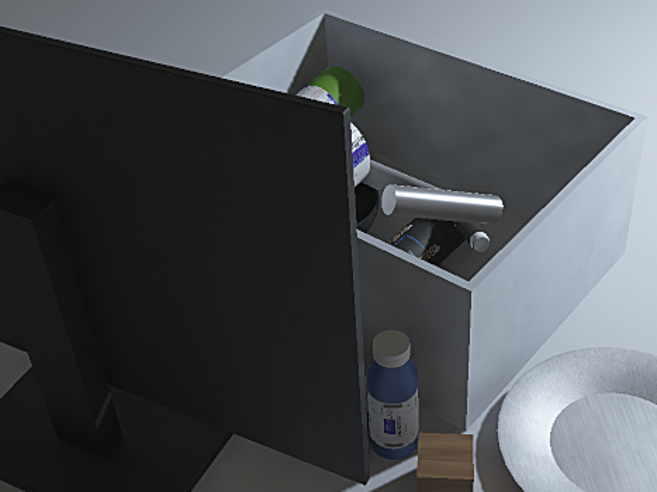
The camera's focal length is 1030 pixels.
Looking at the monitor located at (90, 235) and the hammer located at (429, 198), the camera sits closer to the monitor.
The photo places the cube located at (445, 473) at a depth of 83 centimeters.
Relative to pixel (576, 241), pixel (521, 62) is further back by 44 centimeters.
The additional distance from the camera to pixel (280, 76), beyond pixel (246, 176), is 52 centimeters.
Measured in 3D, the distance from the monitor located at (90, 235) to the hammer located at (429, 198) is 30 centimeters.
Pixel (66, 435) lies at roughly 91 centimeters from the camera.
